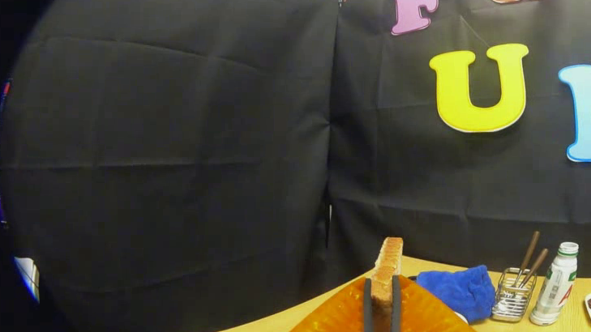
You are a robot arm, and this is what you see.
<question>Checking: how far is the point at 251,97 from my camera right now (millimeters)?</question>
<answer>913</answer>
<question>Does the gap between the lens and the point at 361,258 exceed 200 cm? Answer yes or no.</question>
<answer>No.</answer>
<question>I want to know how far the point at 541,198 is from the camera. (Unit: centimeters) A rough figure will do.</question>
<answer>45</answer>
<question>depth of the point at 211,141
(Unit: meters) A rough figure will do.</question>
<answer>0.83</answer>
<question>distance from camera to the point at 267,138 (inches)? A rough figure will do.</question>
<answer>38</answer>
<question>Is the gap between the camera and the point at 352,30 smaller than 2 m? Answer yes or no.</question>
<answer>Yes.</answer>
